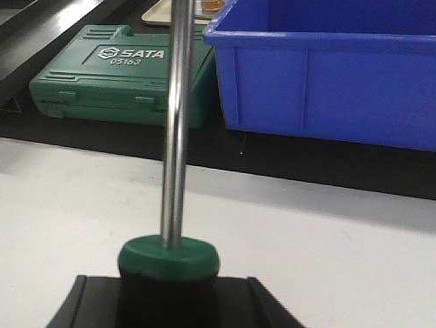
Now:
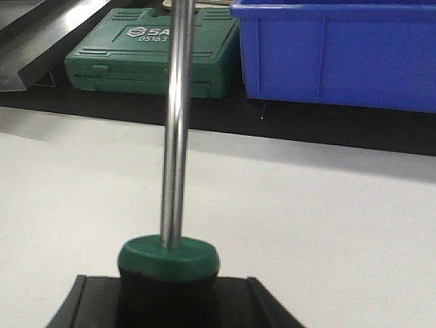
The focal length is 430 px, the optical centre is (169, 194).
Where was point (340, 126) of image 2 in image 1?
[327, 163]
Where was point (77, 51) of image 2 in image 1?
[43, 75]
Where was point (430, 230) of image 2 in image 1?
[426, 291]
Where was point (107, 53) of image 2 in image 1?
[75, 78]
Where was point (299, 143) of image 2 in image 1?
[282, 181]
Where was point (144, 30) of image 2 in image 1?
[117, 50]
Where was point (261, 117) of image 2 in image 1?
[241, 152]
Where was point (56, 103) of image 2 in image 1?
[23, 129]
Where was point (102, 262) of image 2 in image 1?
hidden
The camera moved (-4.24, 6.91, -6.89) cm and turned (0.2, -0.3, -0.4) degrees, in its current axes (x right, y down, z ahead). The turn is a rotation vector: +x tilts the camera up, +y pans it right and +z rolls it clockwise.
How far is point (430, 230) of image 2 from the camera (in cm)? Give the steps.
Match in image 1: (426, 291)
Lens distortion: small
With the camera's turn undone = (426, 291) rotated by (-0.2, 0.3, 0.4) degrees = (429, 295)
Disparity in y = 295 - 230 = 65 px
Pixels from centre = 295 - 194 = 101 px
Depth = (focal length * move down - pixels from centre * move ahead) / disparity = (430 * 6.91 - 101 * (-6.89)) / 65 = (2971.3 - (-695.89)) / 65 = 3667.19 / 65 = 56.4 cm
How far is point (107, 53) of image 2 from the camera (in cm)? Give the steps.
Match in image 1: (75, 78)
Lens distortion: small
With the camera's turn undone = (75, 78) rotated by (-0.2, 0.3, 0.4) degrees = (78, 79)
Disparity in x = 78 - 107 = -29 px
Pixels from centre = 78 - 169 = -91 px
Depth = (focal length * move right - pixels from centre * move ahead) / disparity = (430 * (-4.24) - (-91) * (-6.89)) / (-29) = (-1823.2 - 626.99) / (-29) = -2450.19 / (-29) = 84.5 cm
